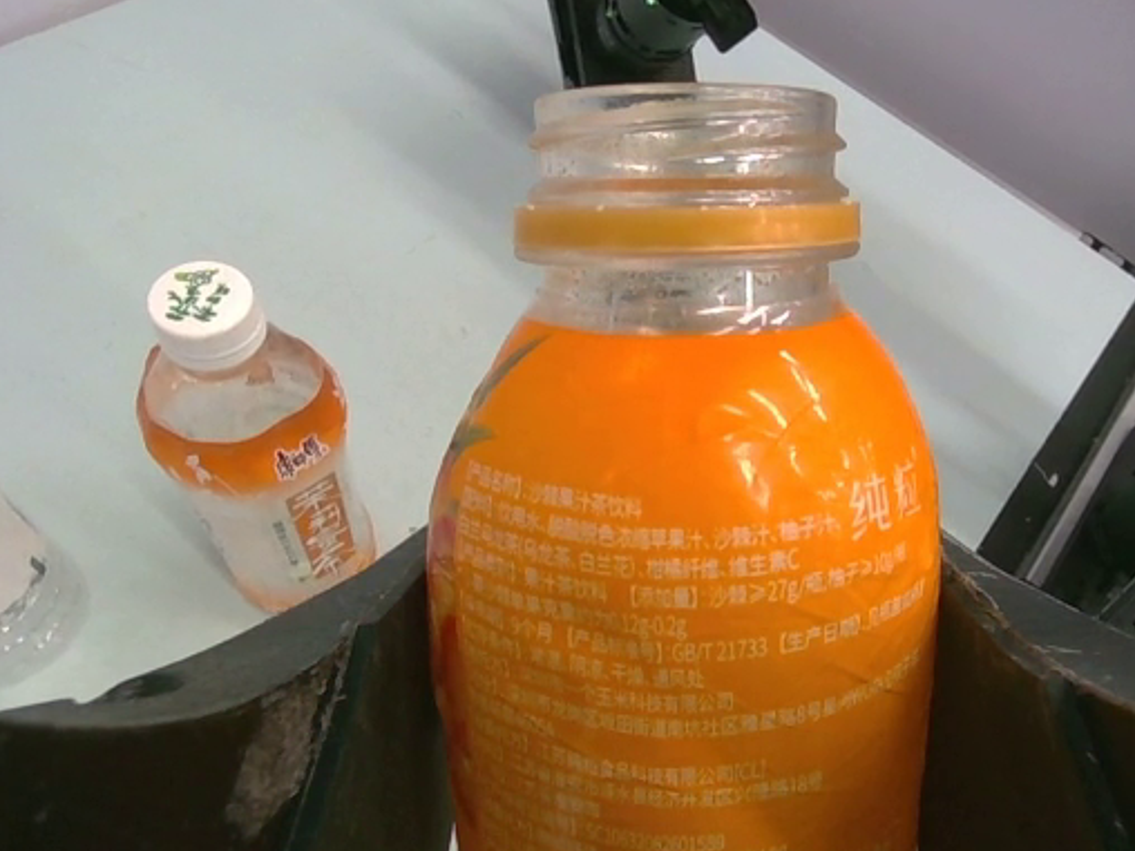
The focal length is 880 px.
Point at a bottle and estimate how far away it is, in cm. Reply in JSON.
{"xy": [684, 523], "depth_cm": 8.4}
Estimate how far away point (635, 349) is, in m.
0.091
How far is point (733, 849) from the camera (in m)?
0.056
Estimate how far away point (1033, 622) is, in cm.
9.3
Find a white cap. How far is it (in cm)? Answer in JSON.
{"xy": [208, 320], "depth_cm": 25.5}
